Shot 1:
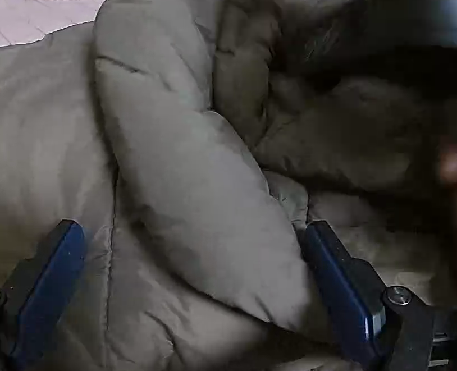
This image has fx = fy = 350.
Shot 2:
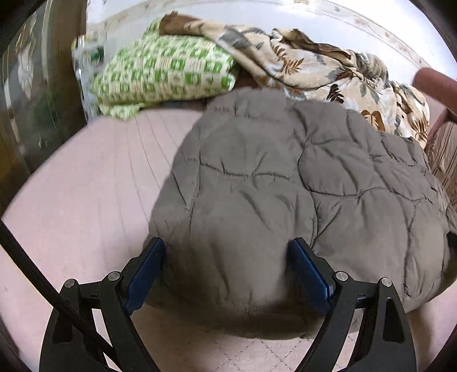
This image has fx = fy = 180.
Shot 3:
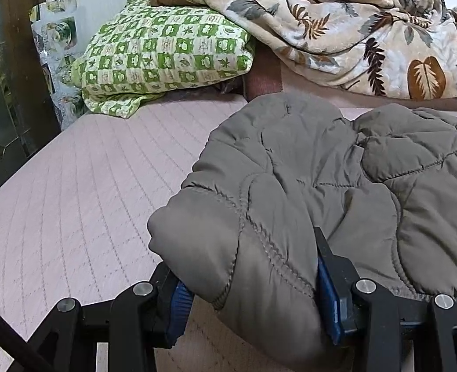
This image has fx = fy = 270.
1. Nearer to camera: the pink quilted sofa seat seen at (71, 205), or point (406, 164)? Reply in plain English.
Point (406, 164) is closer.
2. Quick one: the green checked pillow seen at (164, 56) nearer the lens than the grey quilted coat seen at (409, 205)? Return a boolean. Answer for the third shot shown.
false
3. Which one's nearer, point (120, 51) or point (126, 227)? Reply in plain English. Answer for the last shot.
Point (126, 227) is closest.
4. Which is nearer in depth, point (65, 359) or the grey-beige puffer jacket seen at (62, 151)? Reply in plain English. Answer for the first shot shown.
Point (65, 359), it seems.
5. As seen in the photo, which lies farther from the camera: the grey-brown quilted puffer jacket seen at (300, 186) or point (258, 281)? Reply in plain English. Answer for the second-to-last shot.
The grey-brown quilted puffer jacket seen at (300, 186) is further away.
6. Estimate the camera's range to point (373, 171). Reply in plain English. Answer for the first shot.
The camera is 12.5 centimeters from point (373, 171).
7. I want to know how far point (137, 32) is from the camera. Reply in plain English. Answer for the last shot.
Roughly 58.6 centimeters.
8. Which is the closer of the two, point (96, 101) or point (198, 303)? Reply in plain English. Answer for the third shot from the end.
The nearer one is point (198, 303).
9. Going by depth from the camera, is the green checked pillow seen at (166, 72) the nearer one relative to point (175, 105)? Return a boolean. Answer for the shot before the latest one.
true
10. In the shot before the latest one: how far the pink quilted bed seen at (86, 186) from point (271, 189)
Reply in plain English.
That's roughly 31.8 centimeters.
